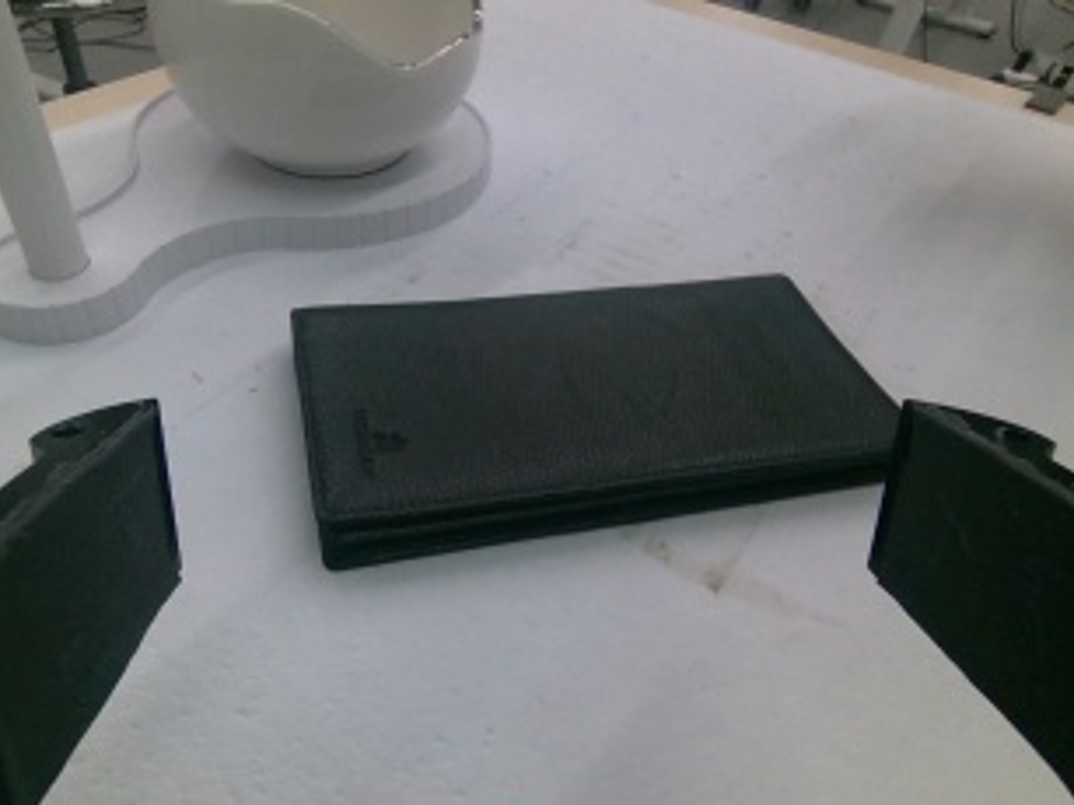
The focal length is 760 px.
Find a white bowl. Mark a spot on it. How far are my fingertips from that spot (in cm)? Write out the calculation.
Where the fingertips would meet: pixel (520, 470), depth: about 11.4 cm
White bowl: pixel (323, 82), depth: about 27.4 cm
Ahead = object depth - fingertip depth = 27.4 - 11.4 = 16.0 cm
Right of the fingertips: about -5.7 cm
Down from the fingertips: about -13.0 cm
Straight-line distance = sqrt(ahead^2 + right^2 + down^2) = sqrt(16.0^2 + (-5.7)^2 + (-13.0)^2) = 21.4 cm
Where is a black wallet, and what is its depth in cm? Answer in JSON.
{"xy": [533, 414], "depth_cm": 22.7}
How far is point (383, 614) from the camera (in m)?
0.198
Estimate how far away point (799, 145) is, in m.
0.423
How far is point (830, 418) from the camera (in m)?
0.237
